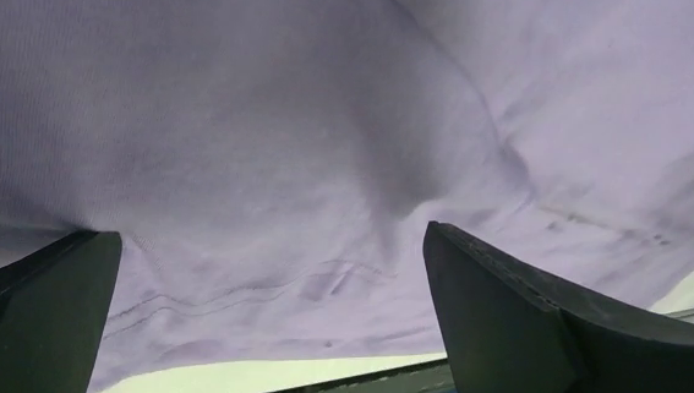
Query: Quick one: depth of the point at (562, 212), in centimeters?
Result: 26.9 centimeters
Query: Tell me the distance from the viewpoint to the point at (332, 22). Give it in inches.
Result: 4.8 inches
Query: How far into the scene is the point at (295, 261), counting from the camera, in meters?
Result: 0.196 meters
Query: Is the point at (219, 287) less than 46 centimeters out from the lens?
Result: yes
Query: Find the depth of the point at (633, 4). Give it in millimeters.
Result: 171 millimeters
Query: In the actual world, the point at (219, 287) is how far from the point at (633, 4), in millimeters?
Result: 163 millimeters
